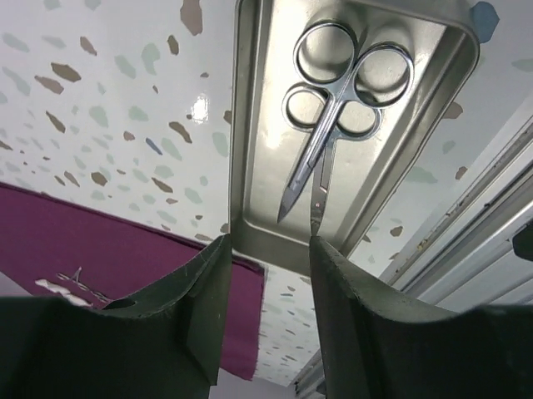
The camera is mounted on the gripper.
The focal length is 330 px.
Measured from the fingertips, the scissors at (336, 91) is 8.3 cm away.
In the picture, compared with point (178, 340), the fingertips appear higher.
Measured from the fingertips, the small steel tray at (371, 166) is 8.6 cm away.
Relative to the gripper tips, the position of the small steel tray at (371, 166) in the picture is higher.
